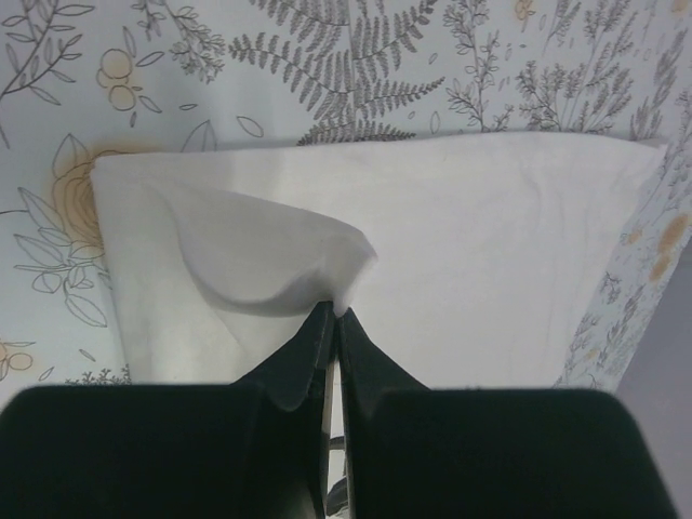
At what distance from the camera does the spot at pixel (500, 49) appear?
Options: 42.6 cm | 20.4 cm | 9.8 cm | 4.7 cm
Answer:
20.4 cm
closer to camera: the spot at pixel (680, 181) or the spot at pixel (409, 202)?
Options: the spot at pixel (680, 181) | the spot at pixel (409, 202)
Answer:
the spot at pixel (409, 202)
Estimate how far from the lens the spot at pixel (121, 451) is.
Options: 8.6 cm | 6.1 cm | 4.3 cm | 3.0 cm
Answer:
3.0 cm
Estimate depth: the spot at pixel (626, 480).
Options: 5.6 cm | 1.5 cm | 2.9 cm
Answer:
2.9 cm
